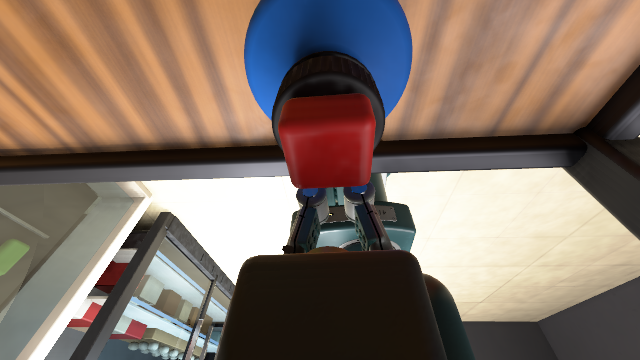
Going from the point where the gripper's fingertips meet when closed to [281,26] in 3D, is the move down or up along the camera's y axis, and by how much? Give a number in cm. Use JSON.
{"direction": "up", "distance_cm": 3.9}

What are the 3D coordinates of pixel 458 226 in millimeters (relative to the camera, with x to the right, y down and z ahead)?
(1175, 394, 1958)

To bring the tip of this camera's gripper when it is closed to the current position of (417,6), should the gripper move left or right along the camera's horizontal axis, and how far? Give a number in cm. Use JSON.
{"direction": "right", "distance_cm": 7.6}

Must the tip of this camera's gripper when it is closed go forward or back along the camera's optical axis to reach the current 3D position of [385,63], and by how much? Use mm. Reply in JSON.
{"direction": "back", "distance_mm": 40}

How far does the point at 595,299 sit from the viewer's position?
3.042m

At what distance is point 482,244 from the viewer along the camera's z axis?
2.161m

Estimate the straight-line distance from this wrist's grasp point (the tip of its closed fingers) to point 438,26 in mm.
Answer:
184

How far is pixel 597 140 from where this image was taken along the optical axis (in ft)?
0.854

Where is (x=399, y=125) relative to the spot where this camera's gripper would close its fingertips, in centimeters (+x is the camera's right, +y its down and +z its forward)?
(8.9, -5.7, 16.0)

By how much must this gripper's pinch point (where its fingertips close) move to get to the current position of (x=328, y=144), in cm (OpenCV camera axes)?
(-0.6, 0.2, -6.8)

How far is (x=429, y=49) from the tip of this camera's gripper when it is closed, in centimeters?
18.1

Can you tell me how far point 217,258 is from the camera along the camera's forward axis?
2465mm

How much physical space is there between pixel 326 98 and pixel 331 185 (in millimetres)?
22

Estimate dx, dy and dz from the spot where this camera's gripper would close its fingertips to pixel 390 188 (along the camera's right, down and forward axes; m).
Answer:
(0.492, 0.070, 1.517)

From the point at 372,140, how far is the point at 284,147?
0.020 m

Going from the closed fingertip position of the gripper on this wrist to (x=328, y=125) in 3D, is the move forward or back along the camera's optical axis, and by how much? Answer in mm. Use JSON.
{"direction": "back", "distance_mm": 71}

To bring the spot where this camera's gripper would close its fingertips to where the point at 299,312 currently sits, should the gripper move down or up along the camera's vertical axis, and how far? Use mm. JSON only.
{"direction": "down", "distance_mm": 29}

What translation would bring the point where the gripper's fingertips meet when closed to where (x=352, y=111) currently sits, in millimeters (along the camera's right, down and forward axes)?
(-1, -5, -70)

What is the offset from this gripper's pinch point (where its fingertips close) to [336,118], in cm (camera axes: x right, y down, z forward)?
(-0.4, -0.4, -7.1)

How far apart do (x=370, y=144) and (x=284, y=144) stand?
0.064ft
